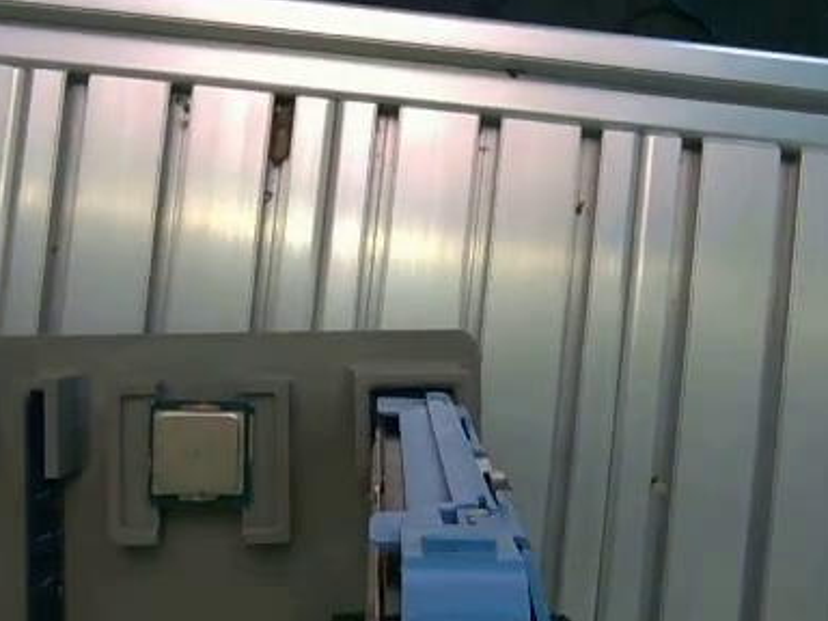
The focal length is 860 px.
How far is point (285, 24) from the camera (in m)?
0.329
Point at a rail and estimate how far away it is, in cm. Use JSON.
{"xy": [350, 22], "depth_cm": 32.9}
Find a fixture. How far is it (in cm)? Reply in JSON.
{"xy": [309, 387], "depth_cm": 31.8}
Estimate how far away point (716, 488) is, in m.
0.331
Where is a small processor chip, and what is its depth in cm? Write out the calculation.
Position in the image: (199, 451)
Opposite edges: (200, 404), (200, 501)
Apparent size = 501 - 404 = 97 px
Physical size ≈ 3.4 cm
Distance = focal length · physical size / apparent size = 860 · 3.4 / 97 = 30.1 cm
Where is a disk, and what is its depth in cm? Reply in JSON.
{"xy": [451, 613], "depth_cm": 12.2}
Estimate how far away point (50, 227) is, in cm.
32.7
